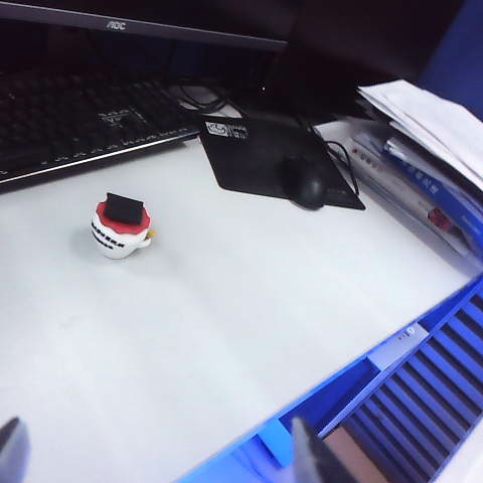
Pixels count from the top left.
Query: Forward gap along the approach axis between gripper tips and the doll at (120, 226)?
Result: around 30.3 centimetres
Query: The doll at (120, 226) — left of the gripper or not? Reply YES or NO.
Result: YES
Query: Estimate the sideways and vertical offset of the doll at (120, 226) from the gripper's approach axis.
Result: 6.8 centimetres left, 10.8 centimetres down
